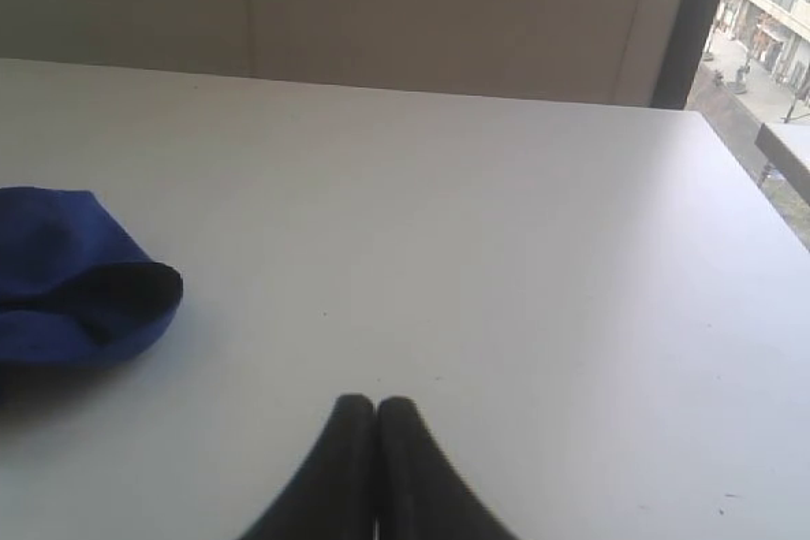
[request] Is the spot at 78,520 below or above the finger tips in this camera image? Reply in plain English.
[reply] In the camera image, the spot at 78,520 is below the finger tips.
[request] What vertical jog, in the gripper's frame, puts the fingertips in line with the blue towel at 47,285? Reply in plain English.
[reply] For the arm to point straight at the blue towel at 47,285, its up/down shift in the gripper's frame is 66 mm down.
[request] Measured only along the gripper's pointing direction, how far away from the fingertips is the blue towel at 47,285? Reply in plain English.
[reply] Only counting the approach direction, the blue towel at 47,285 is forward of the fingertip plane by 258 mm.
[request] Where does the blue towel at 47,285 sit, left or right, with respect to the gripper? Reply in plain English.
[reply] In the photo, the blue towel at 47,285 is found to the left of the gripper.
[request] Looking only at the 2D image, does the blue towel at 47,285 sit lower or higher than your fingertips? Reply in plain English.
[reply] In the 2D image, the blue towel at 47,285 appears higher than the fingertips.
